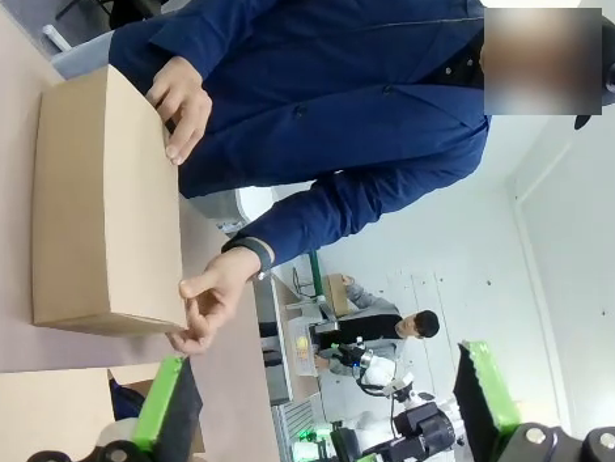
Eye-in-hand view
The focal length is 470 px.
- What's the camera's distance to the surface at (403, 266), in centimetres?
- approx. 362.2 centimetres
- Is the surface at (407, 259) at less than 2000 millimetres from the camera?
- no
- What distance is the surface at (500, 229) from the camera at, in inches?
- approx. 143.0 inches
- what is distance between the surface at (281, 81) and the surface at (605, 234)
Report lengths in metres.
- approx. 2.496 metres
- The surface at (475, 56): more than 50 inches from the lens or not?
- no
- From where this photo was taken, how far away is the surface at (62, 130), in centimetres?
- approx. 39.1 centimetres
